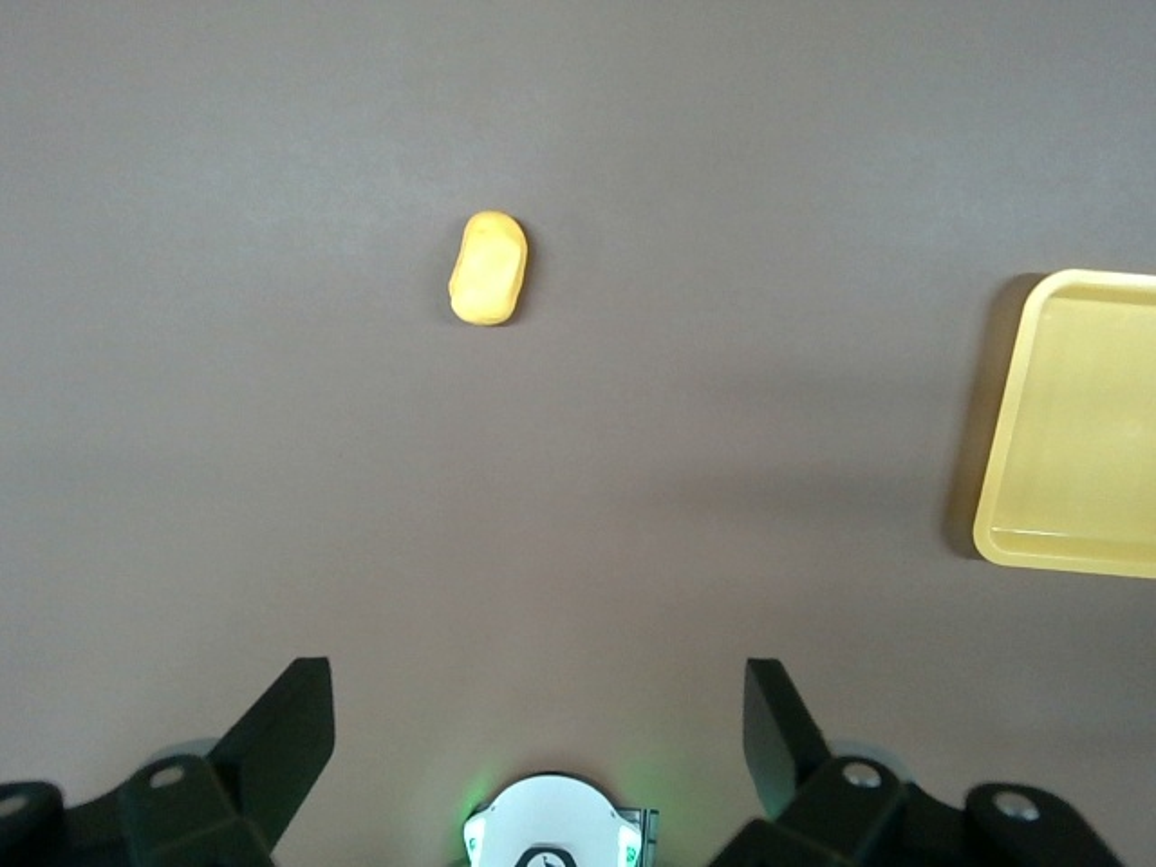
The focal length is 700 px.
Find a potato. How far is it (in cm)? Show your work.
Position in the image: (490, 270)
Opposite edges: (474, 323), (507, 214)
Size in pixels = √((507 - 474)² + (323 - 214)²) = 114 px
Real size ≈ 9.2 cm
Distance = focal length × real size / size in pixels = 700 × 9.2 / 114 = 56.5 cm
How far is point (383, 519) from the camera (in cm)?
67.1
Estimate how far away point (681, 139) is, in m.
0.582
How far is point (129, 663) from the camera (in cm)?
72.1
